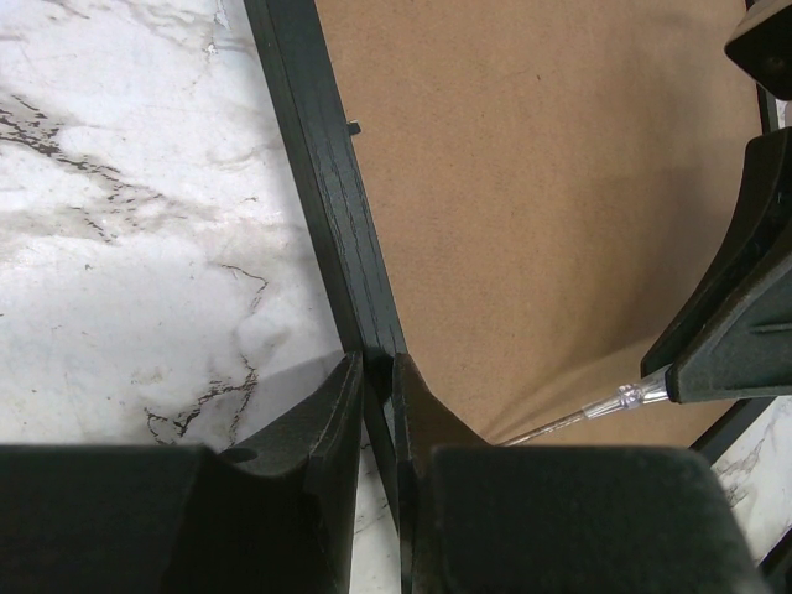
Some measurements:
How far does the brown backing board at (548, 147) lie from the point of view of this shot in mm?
198 mm

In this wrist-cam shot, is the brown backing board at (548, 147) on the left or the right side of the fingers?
right

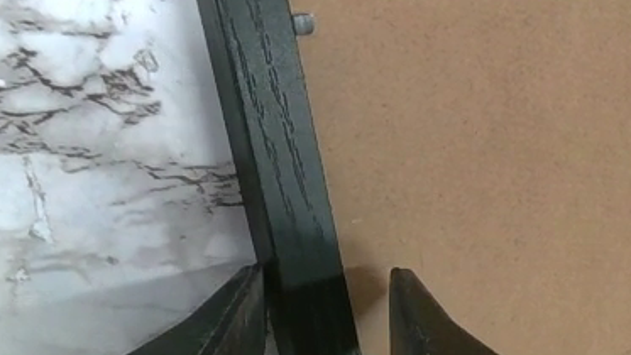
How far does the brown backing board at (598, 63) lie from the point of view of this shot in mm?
182 mm

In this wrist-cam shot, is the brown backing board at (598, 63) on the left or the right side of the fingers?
right

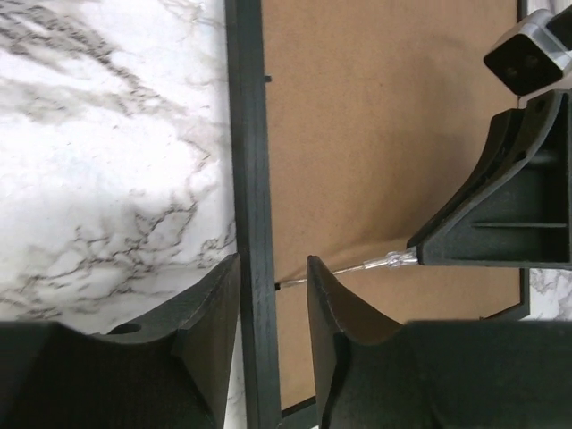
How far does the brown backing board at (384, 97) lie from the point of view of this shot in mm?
245 mm

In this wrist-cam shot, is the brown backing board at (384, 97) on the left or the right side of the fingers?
right

